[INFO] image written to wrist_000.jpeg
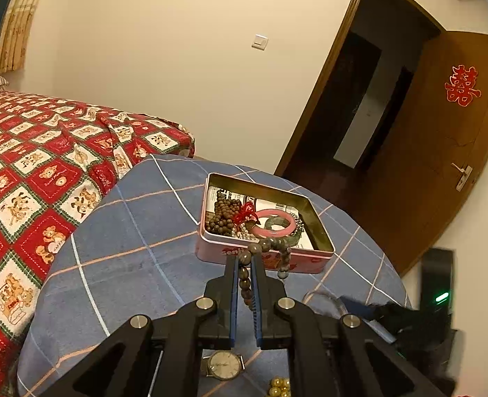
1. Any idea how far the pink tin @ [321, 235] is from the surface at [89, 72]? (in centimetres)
194.3 centimetres
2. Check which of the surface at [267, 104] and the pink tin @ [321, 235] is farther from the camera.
the surface at [267, 104]
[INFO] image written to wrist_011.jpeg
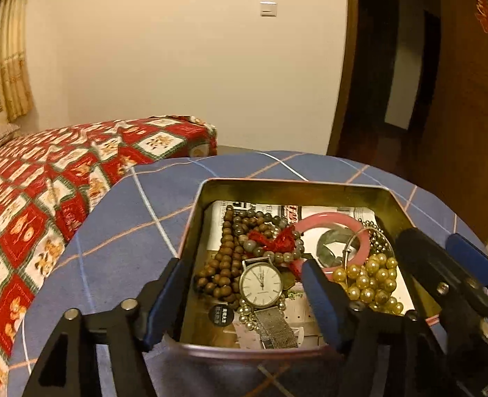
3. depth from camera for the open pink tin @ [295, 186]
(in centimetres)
20.0 centimetres
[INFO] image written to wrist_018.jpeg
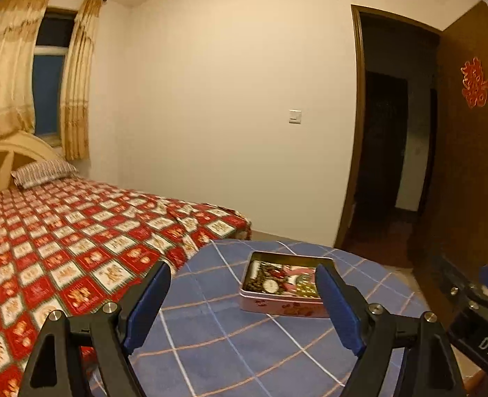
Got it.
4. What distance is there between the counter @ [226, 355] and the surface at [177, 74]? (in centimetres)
200.1 centimetres
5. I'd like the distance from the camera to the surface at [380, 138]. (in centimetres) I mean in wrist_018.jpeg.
249.0 centimetres
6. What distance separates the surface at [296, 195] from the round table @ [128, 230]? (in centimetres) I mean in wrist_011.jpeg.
17.2 centimetres
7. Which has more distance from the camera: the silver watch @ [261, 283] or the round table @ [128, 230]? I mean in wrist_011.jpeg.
the round table
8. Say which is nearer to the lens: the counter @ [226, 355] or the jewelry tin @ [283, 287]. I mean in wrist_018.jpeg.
the counter
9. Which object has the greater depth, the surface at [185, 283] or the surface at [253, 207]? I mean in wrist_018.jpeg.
the surface at [253, 207]
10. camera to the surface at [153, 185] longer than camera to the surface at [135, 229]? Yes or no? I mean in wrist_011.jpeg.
yes
